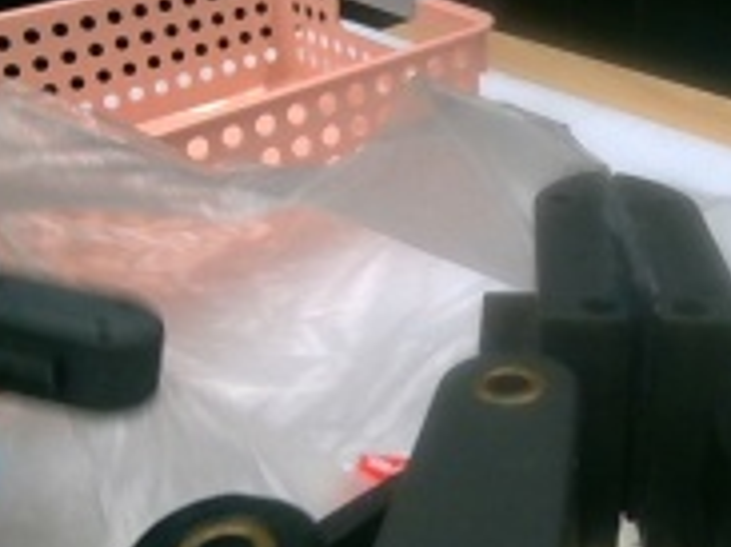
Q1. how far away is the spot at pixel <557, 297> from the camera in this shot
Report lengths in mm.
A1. It's about 83 mm away.

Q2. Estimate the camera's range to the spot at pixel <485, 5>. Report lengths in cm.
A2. 156.6 cm or so.

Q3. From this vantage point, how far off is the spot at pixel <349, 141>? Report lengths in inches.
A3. It's about 15.7 in away.

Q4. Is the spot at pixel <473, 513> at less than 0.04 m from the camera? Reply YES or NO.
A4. NO

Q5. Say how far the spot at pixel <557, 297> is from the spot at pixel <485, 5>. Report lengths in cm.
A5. About 157.8 cm apart.

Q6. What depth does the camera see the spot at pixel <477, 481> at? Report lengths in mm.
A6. It's about 61 mm away.

